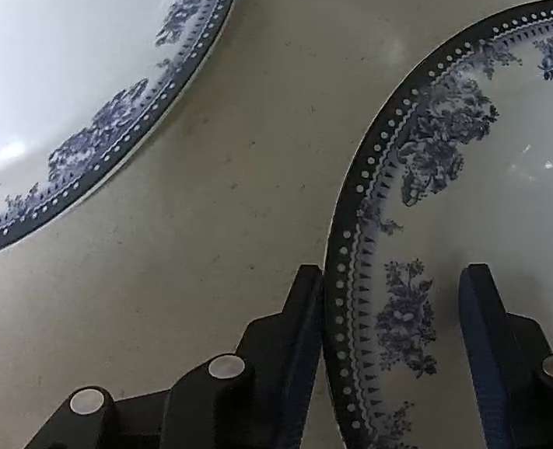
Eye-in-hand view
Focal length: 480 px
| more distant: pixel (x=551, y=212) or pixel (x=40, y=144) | Pixel (x=40, y=144) |
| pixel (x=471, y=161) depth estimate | 13 centimeters |
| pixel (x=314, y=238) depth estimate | 14 centimeters |
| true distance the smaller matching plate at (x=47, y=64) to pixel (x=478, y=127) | 17 centimeters |
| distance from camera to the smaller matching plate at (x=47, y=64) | 18 centimeters |
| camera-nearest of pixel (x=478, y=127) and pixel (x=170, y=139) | Pixel (x=478, y=127) |
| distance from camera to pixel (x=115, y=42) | 17 centimeters |
